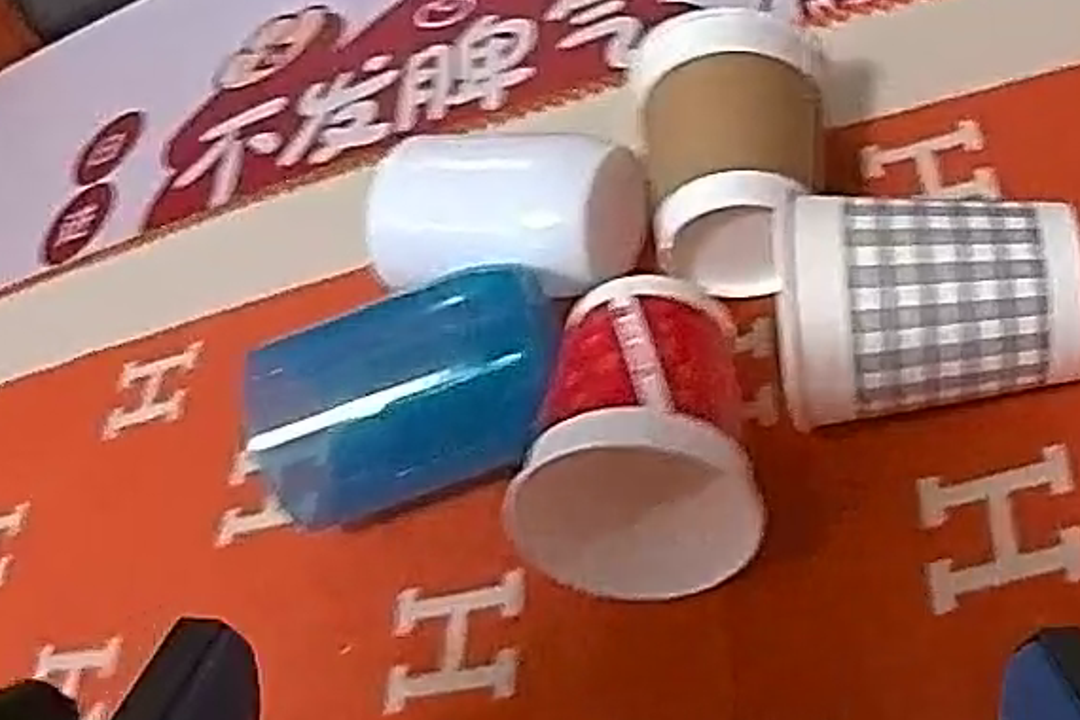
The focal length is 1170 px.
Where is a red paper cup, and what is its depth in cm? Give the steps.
Pixel: (635, 497)
Edge pixels: (634, 277), (634, 599)
Size in pixels = 599 − 277 = 322 px
Real size ≈ 10.0 cm
Depth = focal length × real size ÷ size in pixels = 1170 × 10.0 ÷ 322 = 36.3 cm
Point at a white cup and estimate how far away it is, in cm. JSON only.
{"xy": [561, 205], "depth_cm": 41.4}
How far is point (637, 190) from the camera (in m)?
0.443
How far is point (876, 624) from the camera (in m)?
0.328
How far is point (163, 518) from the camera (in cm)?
46.3
